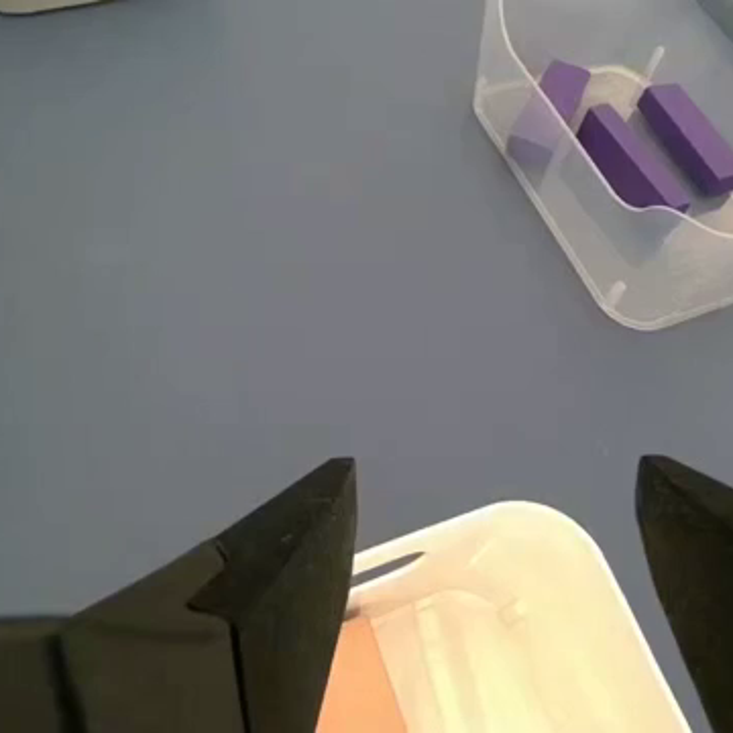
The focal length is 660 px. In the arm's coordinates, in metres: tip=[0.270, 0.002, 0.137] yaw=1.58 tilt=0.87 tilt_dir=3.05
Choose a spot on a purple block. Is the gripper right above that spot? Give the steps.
Purple block: at (697, 145)
Where the gripper would land: (411, 614)
Offset right in the picture ≈ 0.153 m
Offset up in the picture ≈ 0.246 m
Picture right, in the arm's axes = (cos(yaw), sin(yaw)) = (cos(1.58), sin(1.58)) = (-0.009, 1.000)
Picture up, in the arm's axes = (-sin(yaw), cos(yaw)) = (-1.000, -0.009)
Move = offset right × picture right + offset up × picture up = 0.153 × (-0.009, 1.000) + 0.246 × (-1.000, -0.009) = (-0.247, 0.151) m
Goal = tip + move = (0.270, 0.002) + (-0.247, 0.151) = (0.023, 0.153) m
Length of the move = √((-0.247)² + 0.151²) = 0.289 m
Lined up (within 0.02 m)? 0.289 ≥ 0.02, so no
